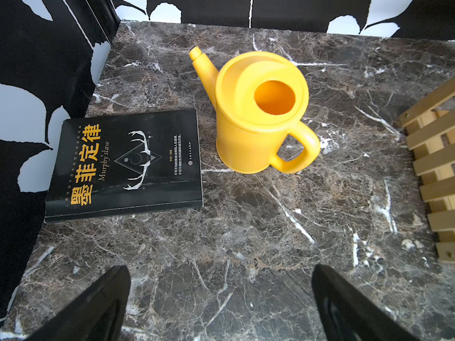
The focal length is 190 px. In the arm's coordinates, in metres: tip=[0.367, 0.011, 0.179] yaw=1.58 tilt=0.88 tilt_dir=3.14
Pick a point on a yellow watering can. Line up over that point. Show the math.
Yellow watering can: at (257, 91)
Spot straight below the gripper: (218, 262)
Offset right in the picture ≈ 0.040 m
Offset up in the picture ≈ 0.152 m
Picture right, in the arm's axes = (cos(yaw), sin(yaw)) = (cos(1.58), sin(1.58)) = (-0.009, 1.000)
Picture up, in the arm's axes = (-sin(yaw), cos(yaw)) = (-1.000, -0.009)
Move = offset right · picture right + offset up · picture up = 0.040 · (-0.009, 1.000) + 0.152 · (-1.000, -0.009) = (-0.152, 0.039) m
Target = tip + move = (0.367, 0.011) + (-0.152, 0.039) = (0.215, 0.050) m
Distance to move = √((-0.152)² + 0.039²) = 0.157 m
Lined up to begin with (within 0.02 m)? 0.157 ≥ 0.02, so no
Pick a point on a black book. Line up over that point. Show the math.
Black book: at (126, 168)
Spot straight below the gripper: (218, 262)
Offset right in the picture ≈ -0.130 m
Offset up in the picture ≈ 0.114 m
Picture right, in the arm's axes = (cos(yaw), sin(yaw)) = (cos(1.58), sin(1.58)) = (-0.009, 1.000)
Picture up, in the arm's axes = (-sin(yaw), cos(yaw)) = (-1.000, -0.009)
Move = offset right · picture right + offset up · picture up = -0.130 · (-0.009, 1.000) + 0.114 · (-1.000, -0.009) = (-0.113, -0.131) m
Target = tip + move = (0.367, 0.011) + (-0.113, -0.131) = (0.254, -0.120) m
Distance to move = √((-0.113)² + (-0.131)²) = 0.173 m
Lined up to begin with (within 0.02 m)? 0.173 ≥ 0.02, so no
